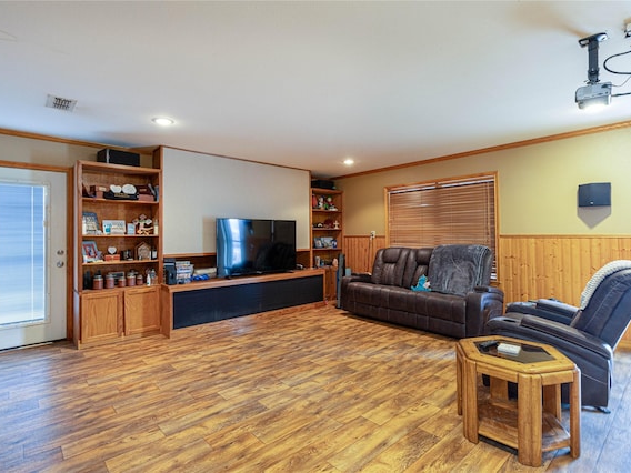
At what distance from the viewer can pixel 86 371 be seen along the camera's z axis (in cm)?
308

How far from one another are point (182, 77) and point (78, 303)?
2.88 metres

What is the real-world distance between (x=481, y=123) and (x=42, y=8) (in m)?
3.67

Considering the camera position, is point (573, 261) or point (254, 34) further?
point (573, 261)

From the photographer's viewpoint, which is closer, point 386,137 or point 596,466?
point 596,466

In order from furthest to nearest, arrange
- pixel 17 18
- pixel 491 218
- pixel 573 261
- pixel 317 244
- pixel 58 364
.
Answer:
1. pixel 317 244
2. pixel 491 218
3. pixel 573 261
4. pixel 58 364
5. pixel 17 18

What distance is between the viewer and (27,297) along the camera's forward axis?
3.76m

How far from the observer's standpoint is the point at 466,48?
211 centimetres

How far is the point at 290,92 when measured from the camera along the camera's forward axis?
2735 mm

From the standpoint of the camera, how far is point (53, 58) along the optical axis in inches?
84.5

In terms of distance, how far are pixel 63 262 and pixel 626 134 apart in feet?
21.2

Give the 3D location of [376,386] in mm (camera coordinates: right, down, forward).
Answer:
(491, 1223, 2751)

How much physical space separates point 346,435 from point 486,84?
8.93ft

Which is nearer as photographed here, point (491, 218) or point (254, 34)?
point (254, 34)

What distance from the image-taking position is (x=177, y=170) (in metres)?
4.43

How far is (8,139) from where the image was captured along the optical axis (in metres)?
3.65

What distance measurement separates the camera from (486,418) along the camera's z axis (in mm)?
2126

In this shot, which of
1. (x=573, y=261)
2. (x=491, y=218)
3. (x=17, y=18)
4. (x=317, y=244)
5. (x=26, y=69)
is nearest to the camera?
(x=17, y=18)

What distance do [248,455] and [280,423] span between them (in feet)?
1.18

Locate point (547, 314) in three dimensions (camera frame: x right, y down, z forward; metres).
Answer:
(2.08, 0.70, 3.06)

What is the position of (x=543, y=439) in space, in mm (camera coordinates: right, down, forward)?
(1301, 1157, 1947)

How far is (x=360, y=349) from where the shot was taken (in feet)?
11.9

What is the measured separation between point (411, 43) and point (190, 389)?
297cm
